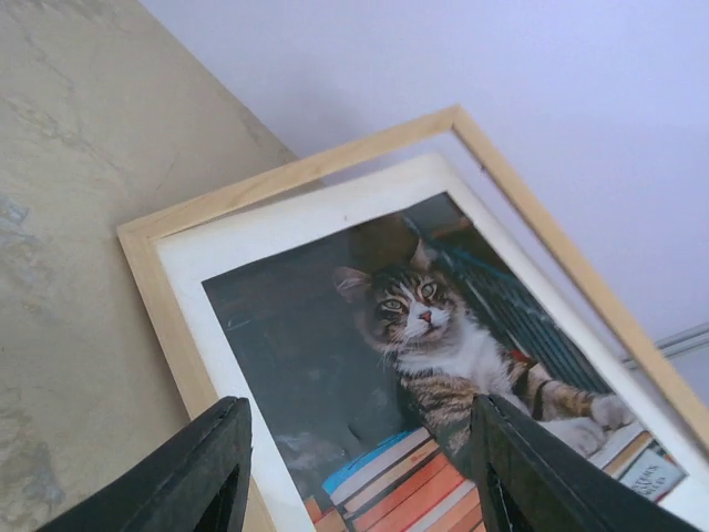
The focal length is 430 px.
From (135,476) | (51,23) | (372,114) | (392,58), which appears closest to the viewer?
(135,476)

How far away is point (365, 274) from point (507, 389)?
0.475ft

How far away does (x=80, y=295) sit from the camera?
29.6 centimetres

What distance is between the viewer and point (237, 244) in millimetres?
362

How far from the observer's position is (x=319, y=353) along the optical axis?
0.332 m

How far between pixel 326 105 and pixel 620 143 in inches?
16.54

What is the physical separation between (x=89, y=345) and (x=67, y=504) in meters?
0.095

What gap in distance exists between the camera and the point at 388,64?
56.4cm

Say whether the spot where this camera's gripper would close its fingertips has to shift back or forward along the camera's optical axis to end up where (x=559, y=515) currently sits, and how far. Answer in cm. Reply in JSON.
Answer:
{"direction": "back", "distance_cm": 3.6}

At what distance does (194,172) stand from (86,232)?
15.3 centimetres

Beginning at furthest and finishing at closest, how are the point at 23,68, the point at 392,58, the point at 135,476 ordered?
the point at 392,58, the point at 23,68, the point at 135,476

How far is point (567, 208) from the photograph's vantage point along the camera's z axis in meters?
0.685

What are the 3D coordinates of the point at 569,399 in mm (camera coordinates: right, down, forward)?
(166, 103, 334)

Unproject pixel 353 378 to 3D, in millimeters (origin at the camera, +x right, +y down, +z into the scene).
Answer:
(-2, 84, 326)

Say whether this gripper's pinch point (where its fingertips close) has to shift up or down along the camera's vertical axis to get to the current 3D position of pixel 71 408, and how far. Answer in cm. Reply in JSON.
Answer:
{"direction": "down", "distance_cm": 5.1}

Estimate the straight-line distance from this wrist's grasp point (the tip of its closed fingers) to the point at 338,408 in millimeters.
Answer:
230

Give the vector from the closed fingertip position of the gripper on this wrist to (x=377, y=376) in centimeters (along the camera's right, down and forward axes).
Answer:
(1.5, 4.9, 23.4)

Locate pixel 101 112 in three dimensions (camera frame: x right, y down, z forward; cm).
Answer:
(-23.4, -14.3, 39.4)

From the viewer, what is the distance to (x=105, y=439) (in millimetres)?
264

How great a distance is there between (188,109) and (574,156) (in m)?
0.529

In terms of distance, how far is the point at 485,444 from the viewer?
9.2cm

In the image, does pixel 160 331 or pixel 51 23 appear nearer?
pixel 160 331

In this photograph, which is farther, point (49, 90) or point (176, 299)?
point (49, 90)

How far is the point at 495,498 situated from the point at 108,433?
0.263m

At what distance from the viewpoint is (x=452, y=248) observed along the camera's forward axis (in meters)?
0.384

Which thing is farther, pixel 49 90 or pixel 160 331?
pixel 49 90

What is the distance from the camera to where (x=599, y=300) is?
35.3 centimetres
